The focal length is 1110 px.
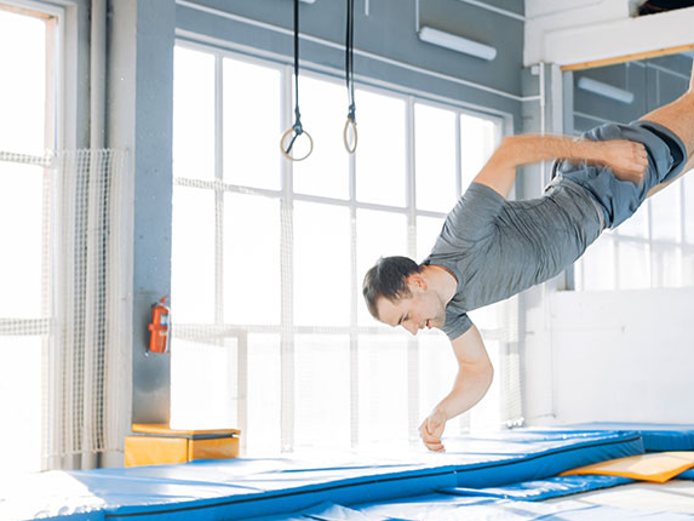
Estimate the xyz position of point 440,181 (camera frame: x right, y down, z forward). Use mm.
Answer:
(828, -704, 9804)

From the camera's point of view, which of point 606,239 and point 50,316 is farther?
point 606,239

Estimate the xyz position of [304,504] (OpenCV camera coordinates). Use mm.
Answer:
(-194, 1140, 5238)

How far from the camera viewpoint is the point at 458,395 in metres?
3.76

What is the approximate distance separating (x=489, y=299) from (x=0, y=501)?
2.35m

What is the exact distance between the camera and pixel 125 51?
284 inches

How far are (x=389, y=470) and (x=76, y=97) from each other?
327 cm

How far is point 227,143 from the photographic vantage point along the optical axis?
807cm

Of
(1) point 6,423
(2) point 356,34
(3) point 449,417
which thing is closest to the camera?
(3) point 449,417

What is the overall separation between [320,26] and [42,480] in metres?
4.62

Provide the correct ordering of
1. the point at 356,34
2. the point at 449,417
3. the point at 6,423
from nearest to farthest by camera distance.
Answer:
the point at 449,417 → the point at 6,423 → the point at 356,34

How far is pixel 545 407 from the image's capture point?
402 inches

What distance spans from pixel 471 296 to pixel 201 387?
447 cm

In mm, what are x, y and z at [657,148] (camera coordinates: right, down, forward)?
(1000, -362, 3503)

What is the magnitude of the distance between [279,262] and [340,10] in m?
2.21

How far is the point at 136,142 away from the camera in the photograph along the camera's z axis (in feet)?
23.3

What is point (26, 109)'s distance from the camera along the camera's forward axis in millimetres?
7203

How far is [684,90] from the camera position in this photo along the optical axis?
9.66m

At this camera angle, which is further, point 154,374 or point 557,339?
point 557,339

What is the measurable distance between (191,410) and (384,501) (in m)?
2.44

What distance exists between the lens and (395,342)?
907 centimetres

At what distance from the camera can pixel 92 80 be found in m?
7.29
